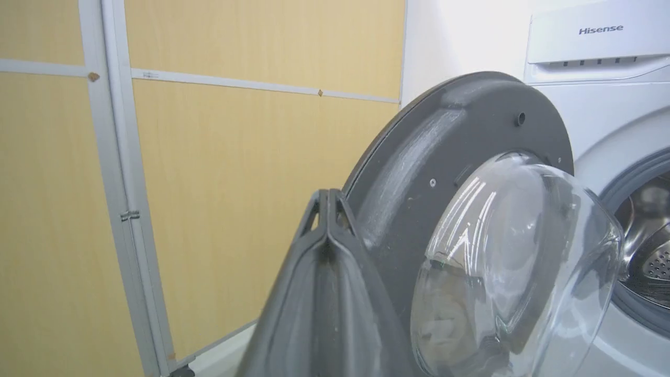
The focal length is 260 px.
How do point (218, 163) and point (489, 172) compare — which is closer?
point (489, 172)

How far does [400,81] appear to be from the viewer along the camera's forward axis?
1.087 metres

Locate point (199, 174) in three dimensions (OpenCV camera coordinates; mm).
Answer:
(-313, -20, 600)

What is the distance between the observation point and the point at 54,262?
43.0cm

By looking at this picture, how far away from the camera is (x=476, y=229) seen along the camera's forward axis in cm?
23.3

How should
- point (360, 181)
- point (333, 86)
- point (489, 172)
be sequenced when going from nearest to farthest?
point (360, 181), point (489, 172), point (333, 86)

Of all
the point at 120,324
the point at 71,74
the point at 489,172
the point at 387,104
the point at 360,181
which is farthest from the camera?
the point at 387,104

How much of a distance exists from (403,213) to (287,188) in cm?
61.2

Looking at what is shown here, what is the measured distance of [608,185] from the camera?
0.417m

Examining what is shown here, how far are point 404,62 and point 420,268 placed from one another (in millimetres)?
977

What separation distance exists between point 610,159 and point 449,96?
1.316ft

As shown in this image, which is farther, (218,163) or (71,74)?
(218,163)

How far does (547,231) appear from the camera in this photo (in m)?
0.252

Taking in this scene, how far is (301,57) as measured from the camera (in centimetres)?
73.1

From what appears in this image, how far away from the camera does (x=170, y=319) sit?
1.998 feet

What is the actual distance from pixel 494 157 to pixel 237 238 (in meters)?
0.639

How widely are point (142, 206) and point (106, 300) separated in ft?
0.661

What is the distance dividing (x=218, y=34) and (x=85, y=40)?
0.796 feet

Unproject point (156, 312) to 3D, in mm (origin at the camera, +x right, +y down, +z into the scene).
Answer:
(-408, 299, 579)

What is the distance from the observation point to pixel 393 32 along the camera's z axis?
993 millimetres

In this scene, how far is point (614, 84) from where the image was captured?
1.251ft

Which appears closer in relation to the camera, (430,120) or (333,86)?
(430,120)

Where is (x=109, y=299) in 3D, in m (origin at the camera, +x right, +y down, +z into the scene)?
(-0.457, 0.237, 0.504)
